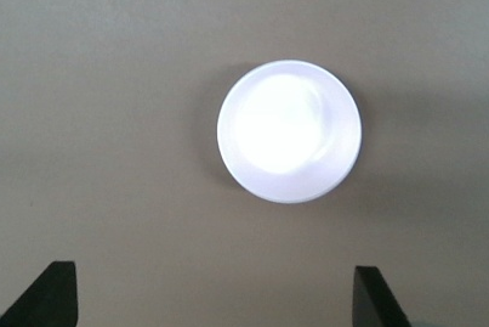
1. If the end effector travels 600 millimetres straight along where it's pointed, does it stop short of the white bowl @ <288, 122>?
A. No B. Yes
A
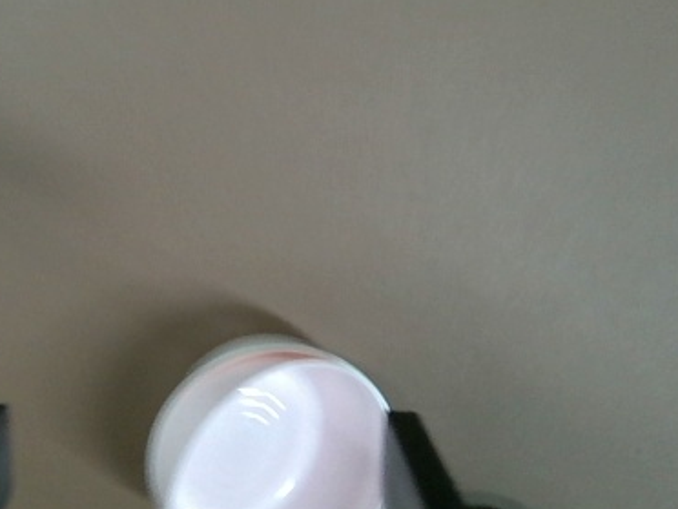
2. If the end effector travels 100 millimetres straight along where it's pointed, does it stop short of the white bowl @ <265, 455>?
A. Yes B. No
A
